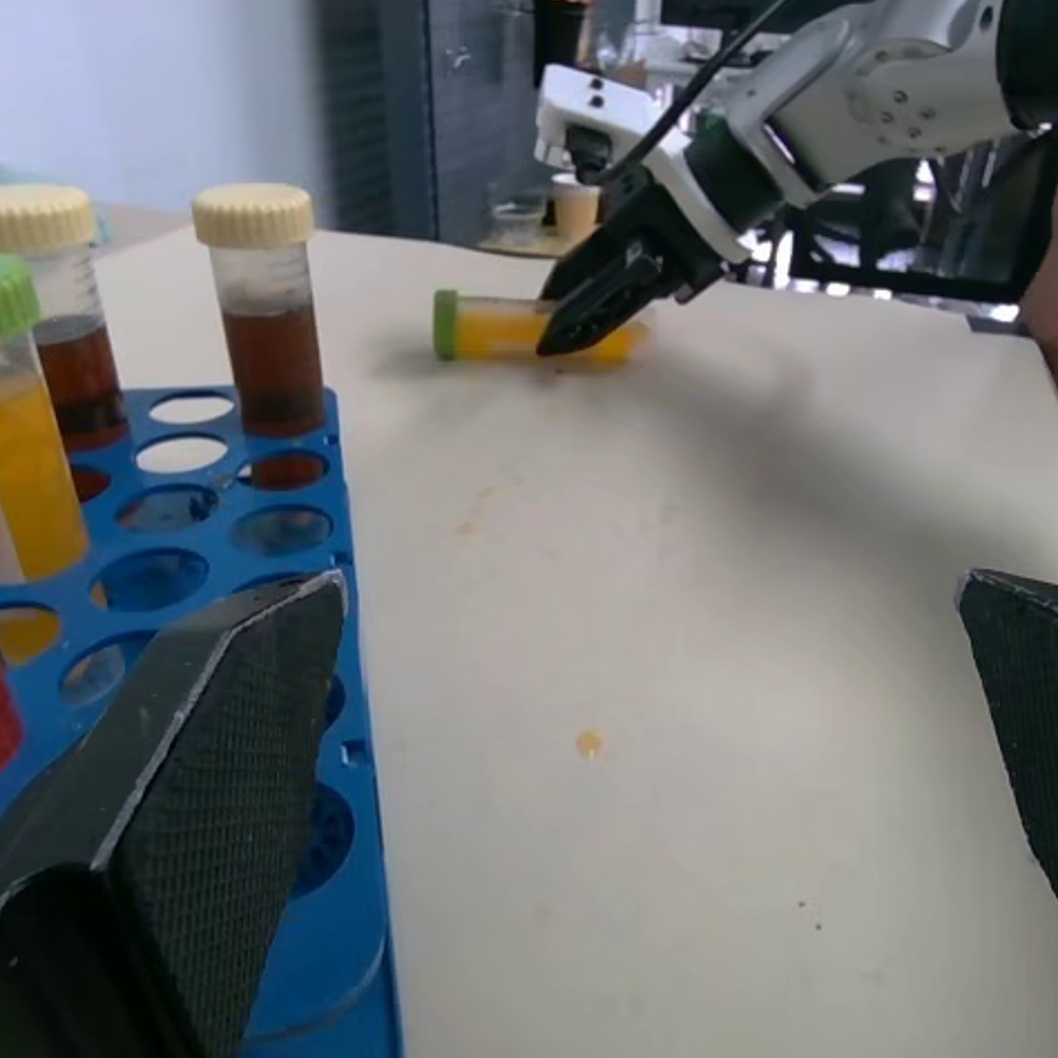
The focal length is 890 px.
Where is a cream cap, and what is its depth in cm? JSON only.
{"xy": [237, 215], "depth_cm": 25.2}
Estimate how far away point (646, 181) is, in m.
0.405
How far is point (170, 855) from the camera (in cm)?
6.2
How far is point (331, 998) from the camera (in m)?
0.134
